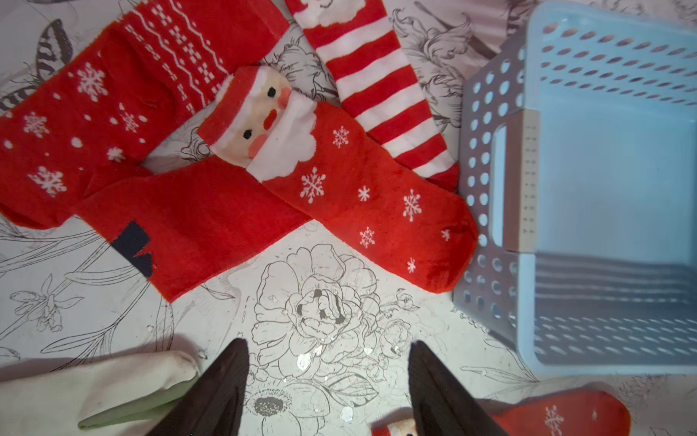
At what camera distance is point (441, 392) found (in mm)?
73

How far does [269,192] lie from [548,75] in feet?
0.816

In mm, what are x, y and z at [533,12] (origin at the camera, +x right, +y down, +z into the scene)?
(110, -115, 158)

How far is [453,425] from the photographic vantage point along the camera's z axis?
0.067 m

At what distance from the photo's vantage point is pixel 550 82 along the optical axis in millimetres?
233

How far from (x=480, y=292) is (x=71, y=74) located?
0.335m

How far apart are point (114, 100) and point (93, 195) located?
7.3 centimetres

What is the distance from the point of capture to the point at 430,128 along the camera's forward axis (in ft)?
0.748

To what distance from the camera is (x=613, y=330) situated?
23.0 centimetres

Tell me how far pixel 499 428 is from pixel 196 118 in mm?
237

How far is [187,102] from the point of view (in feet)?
0.611

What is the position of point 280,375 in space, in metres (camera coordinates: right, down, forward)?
(-0.057, 0.121, 0.211)

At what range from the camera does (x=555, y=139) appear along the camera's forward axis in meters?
0.259

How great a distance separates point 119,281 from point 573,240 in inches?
15.74

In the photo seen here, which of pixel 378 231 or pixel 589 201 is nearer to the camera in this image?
pixel 378 231

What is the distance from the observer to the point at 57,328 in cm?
17.5

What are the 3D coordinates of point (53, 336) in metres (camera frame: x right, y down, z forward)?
(-0.217, 0.082, 0.174)

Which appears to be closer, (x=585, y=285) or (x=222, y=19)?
(x=222, y=19)

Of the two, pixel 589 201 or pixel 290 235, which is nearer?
pixel 290 235

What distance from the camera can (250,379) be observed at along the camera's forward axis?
0.206 metres

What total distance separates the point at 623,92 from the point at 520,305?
23.3cm
